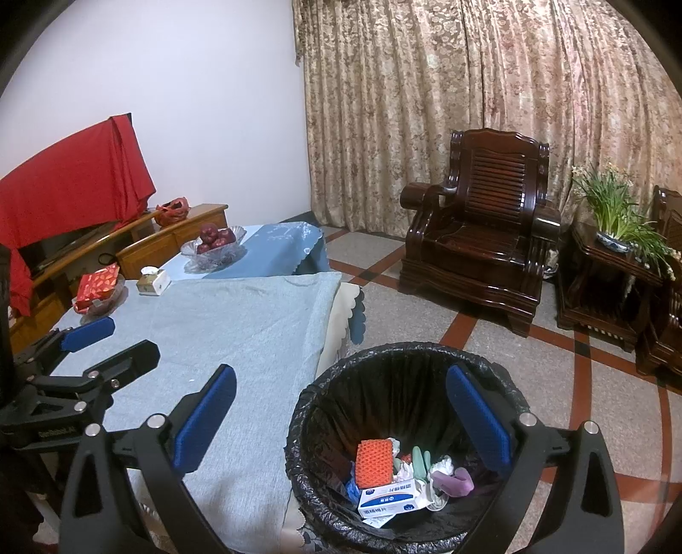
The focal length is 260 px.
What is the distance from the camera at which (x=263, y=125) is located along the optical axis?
1992 mm

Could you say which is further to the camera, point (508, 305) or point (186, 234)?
point (186, 234)

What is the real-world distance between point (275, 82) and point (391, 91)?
1.131m

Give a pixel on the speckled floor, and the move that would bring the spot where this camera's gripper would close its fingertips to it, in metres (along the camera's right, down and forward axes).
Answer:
[401, 315], offset (0.314, 0.098, 1.225)

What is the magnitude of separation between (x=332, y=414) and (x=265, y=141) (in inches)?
95.24

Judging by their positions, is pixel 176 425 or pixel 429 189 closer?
pixel 176 425

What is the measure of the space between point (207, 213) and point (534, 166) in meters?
2.139

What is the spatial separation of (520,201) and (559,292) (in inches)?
24.79

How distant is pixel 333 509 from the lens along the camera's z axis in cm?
22.8

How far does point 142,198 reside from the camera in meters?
1.156

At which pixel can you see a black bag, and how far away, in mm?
(409, 443), 475 mm

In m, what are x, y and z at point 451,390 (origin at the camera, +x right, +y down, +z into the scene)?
(0.053, 0.048, 0.112)

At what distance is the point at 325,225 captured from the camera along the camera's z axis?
2780mm

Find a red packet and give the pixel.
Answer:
[97,287]

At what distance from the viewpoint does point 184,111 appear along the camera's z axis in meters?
1.374

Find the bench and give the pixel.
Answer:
[239, 324]

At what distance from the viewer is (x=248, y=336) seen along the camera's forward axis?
52.7 cm

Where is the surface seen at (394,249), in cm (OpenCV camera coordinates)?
(44.1, -34.1, 211.5)

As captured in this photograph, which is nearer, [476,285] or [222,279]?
[222,279]

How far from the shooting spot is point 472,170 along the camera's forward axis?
146.8cm

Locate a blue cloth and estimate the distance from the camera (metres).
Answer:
(277, 252), 0.942 metres

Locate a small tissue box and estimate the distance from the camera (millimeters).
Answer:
[152, 282], 708 millimeters

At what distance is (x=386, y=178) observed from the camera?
2.154 metres
